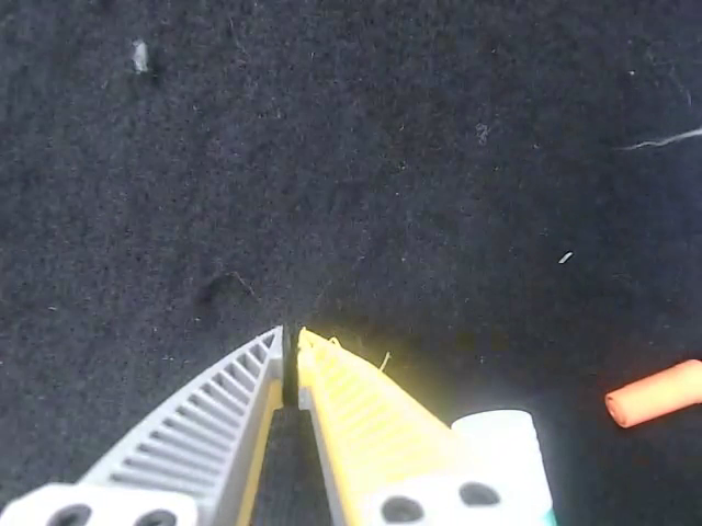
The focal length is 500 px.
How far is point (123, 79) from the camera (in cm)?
14.0
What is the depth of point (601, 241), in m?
0.138
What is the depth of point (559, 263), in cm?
13.7
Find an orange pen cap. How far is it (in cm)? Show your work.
Pixel: (657, 392)
Opposite edges: (651, 376), (664, 415)
Size in pixels = √((664 − 651)² + (415 − 376)²) = 41 px
Actual size ≈ 1.0 cm
Depth = focal length × actual size ÷ size in pixels = 500 × 1.0 ÷ 41 = 12.2 cm
